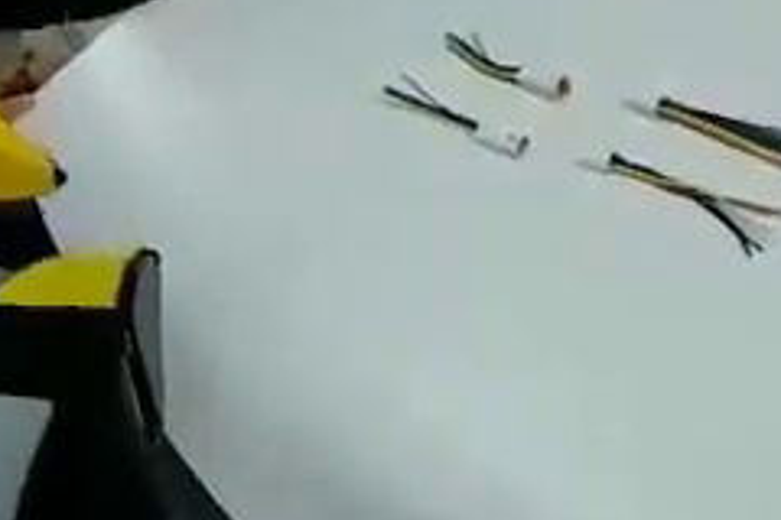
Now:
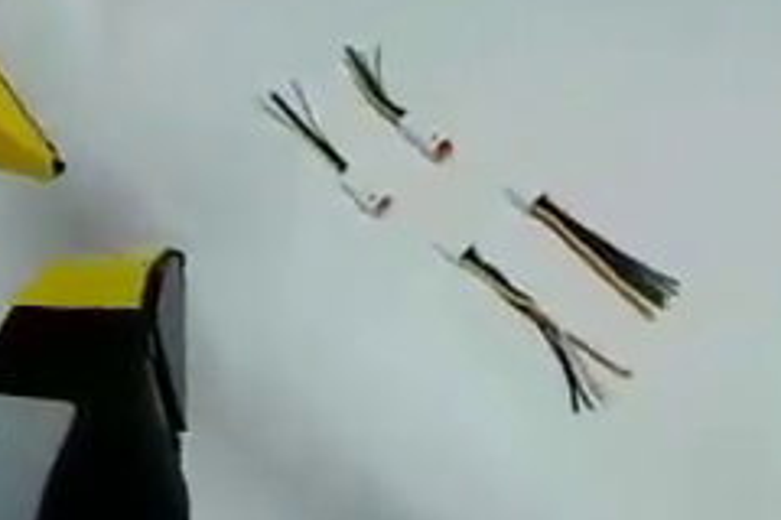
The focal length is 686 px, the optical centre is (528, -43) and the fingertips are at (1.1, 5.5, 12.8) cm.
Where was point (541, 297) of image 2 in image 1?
[689, 176]
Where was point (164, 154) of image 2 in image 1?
[295, 159]
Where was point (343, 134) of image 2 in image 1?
[464, 102]
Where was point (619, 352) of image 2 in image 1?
[772, 199]
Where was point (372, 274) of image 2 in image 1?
[524, 198]
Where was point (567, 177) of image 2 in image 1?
[677, 80]
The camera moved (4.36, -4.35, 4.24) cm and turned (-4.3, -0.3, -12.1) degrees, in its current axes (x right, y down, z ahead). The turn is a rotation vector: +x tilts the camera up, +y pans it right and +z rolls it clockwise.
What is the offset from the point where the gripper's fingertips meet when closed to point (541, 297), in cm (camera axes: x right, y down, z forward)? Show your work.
In image 1: (689, 176)
Lens distortion: too large to triangulate
Estimated depth ≈ 22.9 cm
Right of the camera ≈ 0.5 cm
Down from the camera ≈ 12.5 cm
From the fingertips = (right, down, depth) − fingertips = (0.5, 12.5, 22.9) − (1.1, 5.5, 12.8) = (-0.6, 7.0, 10.1) cm
Between the fingers? no
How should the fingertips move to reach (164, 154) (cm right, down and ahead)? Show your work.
In image 1: (295, 159)
Lens distortion: too large to triangulate
Estimated depth ≈ 29.9 cm
Right of the camera ≈ -18.3 cm
Down from the camera ≈ 9.9 cm
From the fingertips = (right, down, depth) − fingertips = (-18.3, 9.9, 29.9) − (1.1, 5.5, 12.8) = (-19.4, 4.4, 17.1) cm
Between the fingers? no
